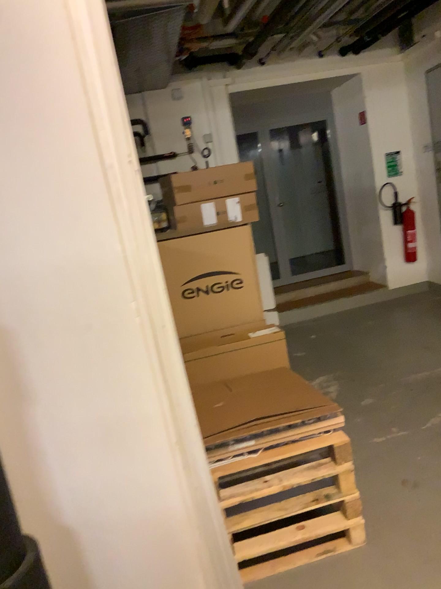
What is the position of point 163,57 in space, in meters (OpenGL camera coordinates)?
(-0.47, 1.92, -4.11)

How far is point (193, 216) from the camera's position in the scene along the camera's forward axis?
3.55 metres

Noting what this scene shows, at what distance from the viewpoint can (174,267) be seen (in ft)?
9.78

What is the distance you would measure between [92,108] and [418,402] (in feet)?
9.80

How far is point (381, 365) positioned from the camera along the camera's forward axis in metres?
3.96

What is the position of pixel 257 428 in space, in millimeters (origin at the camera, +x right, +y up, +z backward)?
(149, -550, -1935)

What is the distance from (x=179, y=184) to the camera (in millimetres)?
3691

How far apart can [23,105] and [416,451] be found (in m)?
2.60

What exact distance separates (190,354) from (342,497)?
46.4 inches

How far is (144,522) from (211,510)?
28 cm

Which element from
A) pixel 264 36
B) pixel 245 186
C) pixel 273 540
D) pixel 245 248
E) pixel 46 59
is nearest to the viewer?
pixel 46 59

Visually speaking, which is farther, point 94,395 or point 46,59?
point 94,395

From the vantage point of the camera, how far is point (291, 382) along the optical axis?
7.52 feet

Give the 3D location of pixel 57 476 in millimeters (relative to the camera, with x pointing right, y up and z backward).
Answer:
(-380, -441, -1152)

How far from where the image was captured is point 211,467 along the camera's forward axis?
1.95 metres

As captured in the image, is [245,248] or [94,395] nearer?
[94,395]

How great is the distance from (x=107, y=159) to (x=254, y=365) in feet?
6.30

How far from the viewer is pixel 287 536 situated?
207 centimetres

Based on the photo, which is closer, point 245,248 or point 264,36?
point 245,248

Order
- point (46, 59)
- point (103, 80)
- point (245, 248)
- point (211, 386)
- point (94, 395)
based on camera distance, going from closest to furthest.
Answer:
point (46, 59)
point (103, 80)
point (94, 395)
point (211, 386)
point (245, 248)

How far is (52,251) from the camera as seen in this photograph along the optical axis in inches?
39.4

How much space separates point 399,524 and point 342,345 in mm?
2487

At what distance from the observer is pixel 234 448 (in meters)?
1.95
